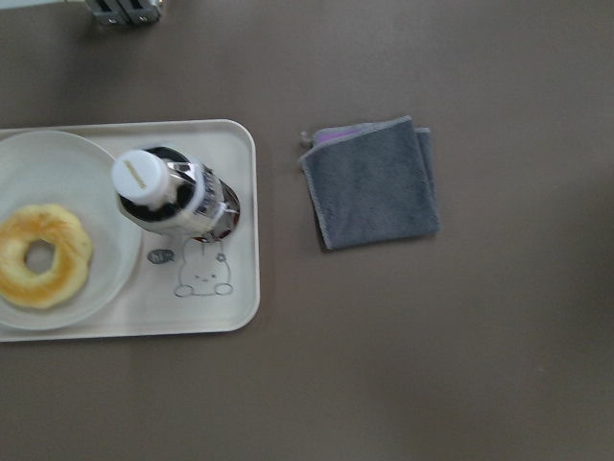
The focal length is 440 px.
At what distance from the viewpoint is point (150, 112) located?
48.2cm

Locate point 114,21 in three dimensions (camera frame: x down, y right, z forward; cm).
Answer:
(-22.5, -21.0, 48.0)

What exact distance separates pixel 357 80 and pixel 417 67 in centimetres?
6.8

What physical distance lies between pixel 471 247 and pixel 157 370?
0.354 meters

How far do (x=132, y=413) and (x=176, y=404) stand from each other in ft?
0.148

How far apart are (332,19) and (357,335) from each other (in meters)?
0.346

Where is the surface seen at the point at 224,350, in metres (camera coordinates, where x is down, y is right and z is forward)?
(0.126, -0.088, 0.462)

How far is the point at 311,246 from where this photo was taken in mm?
472

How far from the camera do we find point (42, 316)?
1.476 feet

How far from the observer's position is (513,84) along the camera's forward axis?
1.604ft

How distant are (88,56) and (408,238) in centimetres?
40.2

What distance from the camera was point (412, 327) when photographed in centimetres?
46.6

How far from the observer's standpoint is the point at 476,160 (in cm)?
48.1

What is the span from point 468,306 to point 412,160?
16.5cm

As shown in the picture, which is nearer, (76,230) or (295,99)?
(76,230)

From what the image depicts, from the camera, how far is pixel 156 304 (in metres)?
0.463

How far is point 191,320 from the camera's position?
46.2 centimetres

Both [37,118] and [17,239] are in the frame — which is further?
[37,118]

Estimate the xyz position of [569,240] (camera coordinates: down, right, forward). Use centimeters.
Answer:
(1.2, 28.0, 47.5)

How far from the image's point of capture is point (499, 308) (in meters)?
0.468
